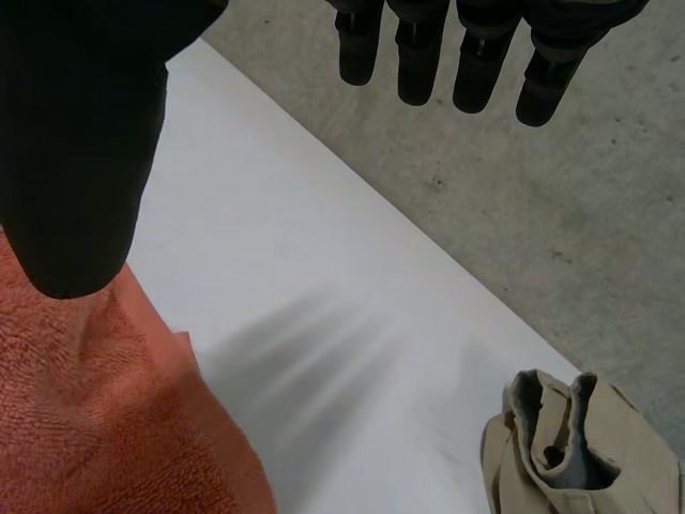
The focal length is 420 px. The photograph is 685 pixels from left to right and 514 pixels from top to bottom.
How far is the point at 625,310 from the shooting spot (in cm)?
57.6

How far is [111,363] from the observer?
211mm

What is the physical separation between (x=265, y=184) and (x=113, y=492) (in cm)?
34.9

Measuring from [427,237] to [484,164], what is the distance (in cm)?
14.2

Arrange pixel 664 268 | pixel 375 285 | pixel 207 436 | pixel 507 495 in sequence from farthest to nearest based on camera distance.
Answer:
pixel 664 268 > pixel 375 285 > pixel 507 495 > pixel 207 436

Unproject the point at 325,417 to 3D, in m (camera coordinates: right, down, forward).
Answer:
(-0.008, 0.105, 0.271)

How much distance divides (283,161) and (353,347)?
1.003ft

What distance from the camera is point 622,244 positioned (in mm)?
563

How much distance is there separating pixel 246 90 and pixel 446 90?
33.2cm

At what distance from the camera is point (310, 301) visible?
355 millimetres

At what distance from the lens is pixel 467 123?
0.62 metres

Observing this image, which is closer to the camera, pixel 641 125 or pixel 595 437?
pixel 595 437

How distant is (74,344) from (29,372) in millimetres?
22

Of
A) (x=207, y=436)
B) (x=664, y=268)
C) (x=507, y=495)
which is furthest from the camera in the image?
(x=664, y=268)

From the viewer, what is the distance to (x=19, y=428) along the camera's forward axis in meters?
0.17

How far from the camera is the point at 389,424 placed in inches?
11.74

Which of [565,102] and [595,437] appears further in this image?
[565,102]

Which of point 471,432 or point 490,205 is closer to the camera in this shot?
point 471,432

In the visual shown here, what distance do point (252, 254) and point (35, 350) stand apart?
18.4 cm

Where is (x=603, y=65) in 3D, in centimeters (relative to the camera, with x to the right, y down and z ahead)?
(33.8, -24.0, 53.3)

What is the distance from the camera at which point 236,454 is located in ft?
0.71

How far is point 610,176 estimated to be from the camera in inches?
21.81

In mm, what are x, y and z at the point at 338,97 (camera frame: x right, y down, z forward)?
(0, -262, 711)
